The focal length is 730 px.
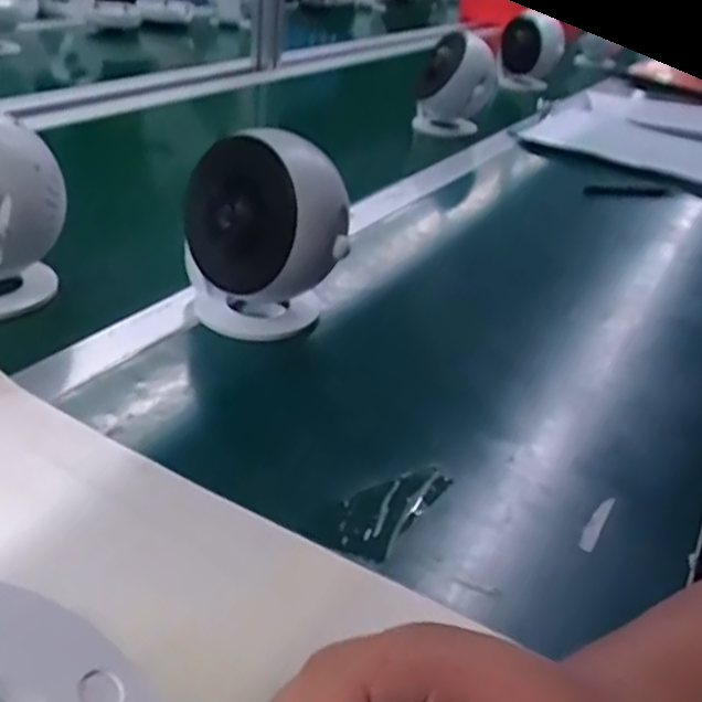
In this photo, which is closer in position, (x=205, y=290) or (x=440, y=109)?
(x=205, y=290)

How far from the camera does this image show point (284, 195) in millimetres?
457

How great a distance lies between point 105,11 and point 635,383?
123.2cm

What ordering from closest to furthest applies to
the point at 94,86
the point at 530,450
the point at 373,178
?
the point at 530,450 → the point at 373,178 → the point at 94,86

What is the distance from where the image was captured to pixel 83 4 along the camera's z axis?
1340 millimetres

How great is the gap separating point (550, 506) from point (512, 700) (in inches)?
8.82

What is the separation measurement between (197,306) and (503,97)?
0.802 m

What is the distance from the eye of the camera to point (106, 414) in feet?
1.403

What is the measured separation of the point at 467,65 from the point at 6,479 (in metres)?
0.776

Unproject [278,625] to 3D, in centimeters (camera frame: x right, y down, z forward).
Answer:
(-3.1, 11.9, 31.7)

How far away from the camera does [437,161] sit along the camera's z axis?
1033 millimetres

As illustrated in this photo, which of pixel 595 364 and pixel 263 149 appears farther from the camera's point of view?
pixel 595 364

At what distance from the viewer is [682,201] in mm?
838

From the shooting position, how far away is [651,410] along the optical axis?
477 mm

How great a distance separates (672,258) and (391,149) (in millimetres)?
516

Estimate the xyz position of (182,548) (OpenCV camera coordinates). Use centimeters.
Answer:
(-8.1, 9.5, 35.1)

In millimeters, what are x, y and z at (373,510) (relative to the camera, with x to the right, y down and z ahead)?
(12, 83, 378)

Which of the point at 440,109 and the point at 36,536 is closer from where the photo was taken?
the point at 36,536

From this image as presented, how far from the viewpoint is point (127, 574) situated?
0.331m

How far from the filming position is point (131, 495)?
372mm

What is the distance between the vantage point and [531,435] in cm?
44.5

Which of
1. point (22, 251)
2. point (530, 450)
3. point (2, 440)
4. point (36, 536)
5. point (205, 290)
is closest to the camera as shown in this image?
point (36, 536)

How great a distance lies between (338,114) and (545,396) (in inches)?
31.92
